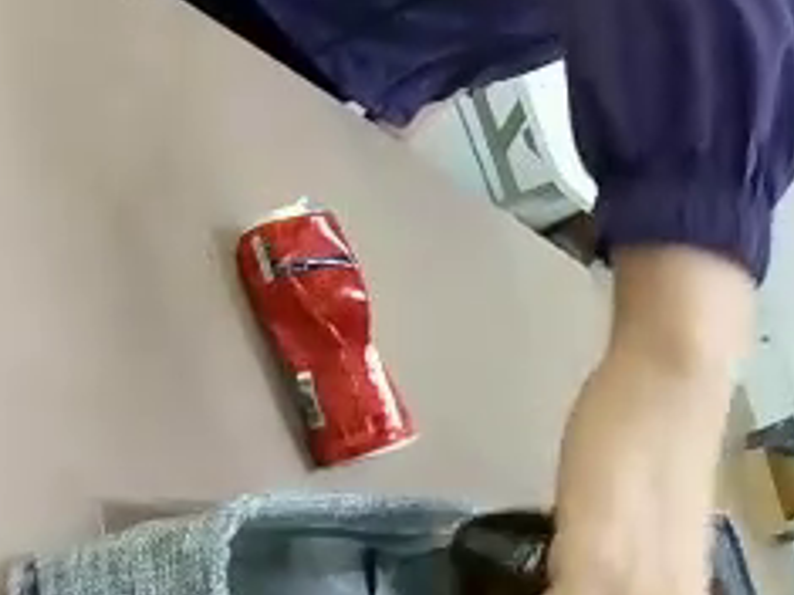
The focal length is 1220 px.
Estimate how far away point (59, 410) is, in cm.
44.0
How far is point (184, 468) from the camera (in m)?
0.503
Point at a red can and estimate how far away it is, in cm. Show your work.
Pixel: (305, 278)
Endpoints: (275, 213), (371, 451)
Size in pixels = √((371 − 275)² + (451 − 213)²) = 257 px
Real size ≈ 12.5 cm
Distance from the camera = focal length × real size ÷ size in pixels = 1220 × 12.5 ÷ 257 = 59.3 cm
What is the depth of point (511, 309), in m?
1.010
